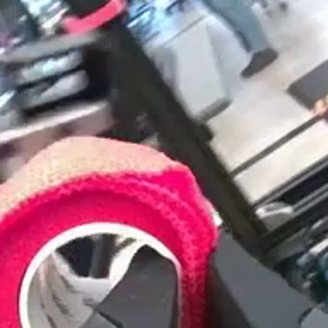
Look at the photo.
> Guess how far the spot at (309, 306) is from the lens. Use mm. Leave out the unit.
75
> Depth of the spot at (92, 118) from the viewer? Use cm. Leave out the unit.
18.8
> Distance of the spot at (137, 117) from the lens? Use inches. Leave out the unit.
21.4
